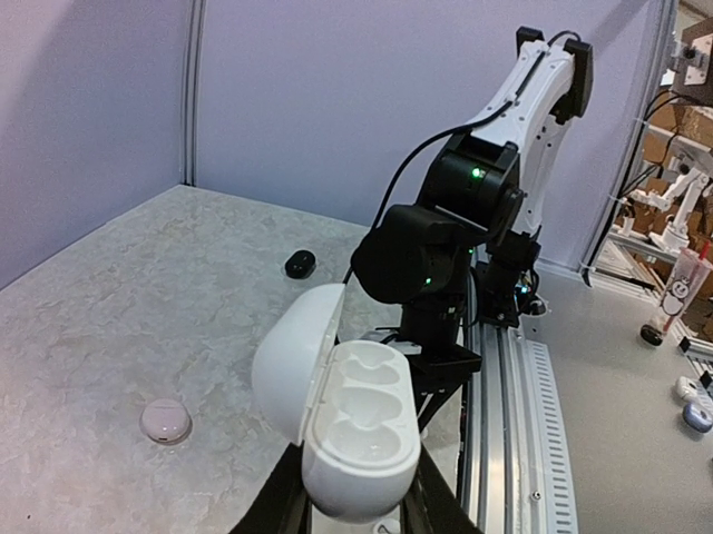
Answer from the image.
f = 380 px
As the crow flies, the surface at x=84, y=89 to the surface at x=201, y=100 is 0.354 meters.
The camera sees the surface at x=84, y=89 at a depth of 0.518 meters.
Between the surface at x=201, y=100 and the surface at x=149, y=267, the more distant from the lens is the surface at x=201, y=100.
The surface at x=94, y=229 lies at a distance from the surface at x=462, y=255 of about 0.712 meters.
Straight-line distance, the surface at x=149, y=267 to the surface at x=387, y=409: 0.591 meters.
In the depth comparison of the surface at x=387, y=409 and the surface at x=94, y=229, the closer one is the surface at x=387, y=409.
